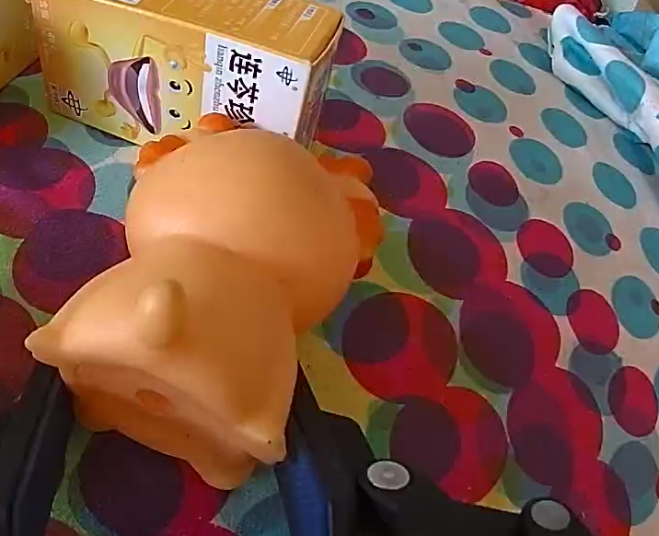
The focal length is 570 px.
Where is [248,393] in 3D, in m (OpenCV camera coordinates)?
(-0.012, 0.020, 0.086)

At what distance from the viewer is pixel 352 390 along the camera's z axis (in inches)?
5.24

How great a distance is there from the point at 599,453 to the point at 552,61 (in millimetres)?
176

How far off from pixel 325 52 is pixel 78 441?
0.344 ft

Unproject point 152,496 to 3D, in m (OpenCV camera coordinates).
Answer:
(-0.034, 0.048, 0.107)

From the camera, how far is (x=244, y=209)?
0.333 feet

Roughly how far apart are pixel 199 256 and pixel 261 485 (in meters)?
0.053

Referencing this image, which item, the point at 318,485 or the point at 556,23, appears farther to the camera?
the point at 556,23

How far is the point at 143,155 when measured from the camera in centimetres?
12.3

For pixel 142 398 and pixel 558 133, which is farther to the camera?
pixel 558 133

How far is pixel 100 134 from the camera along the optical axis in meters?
0.161

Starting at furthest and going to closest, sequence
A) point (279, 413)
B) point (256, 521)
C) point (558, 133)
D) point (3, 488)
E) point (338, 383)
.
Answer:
point (558, 133)
point (338, 383)
point (256, 521)
point (279, 413)
point (3, 488)

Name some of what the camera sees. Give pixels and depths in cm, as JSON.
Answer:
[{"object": "orange toy pig", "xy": [214, 282], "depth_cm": 9.1}]

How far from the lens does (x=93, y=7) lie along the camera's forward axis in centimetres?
12.5

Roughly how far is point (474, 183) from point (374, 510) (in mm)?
131

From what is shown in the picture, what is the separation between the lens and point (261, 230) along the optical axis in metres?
0.101

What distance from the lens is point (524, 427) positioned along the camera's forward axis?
0.454ft

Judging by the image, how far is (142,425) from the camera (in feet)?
0.324
